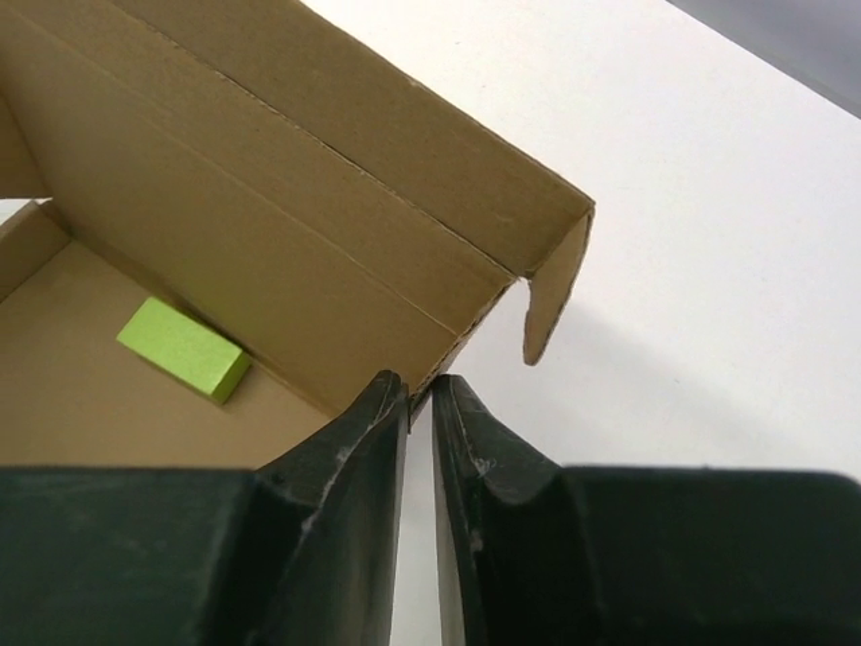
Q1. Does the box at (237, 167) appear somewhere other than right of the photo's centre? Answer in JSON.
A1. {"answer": "yes"}

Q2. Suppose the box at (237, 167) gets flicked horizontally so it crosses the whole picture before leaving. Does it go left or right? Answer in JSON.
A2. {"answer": "right"}

